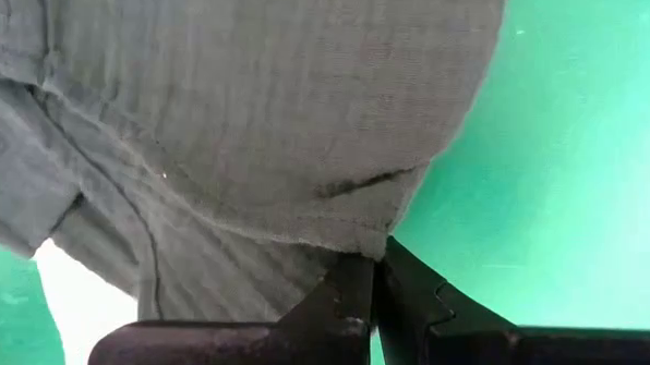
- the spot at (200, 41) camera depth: 0.104 meters
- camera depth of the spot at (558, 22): 0.114 meters
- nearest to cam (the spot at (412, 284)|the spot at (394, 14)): The spot at (412, 284)
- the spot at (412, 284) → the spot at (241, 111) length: 0.070 meters
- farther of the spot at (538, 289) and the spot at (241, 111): The spot at (538, 289)
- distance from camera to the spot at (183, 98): 0.108 meters
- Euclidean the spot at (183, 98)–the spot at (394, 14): 0.067 meters
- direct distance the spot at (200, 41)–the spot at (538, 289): 0.149 meters
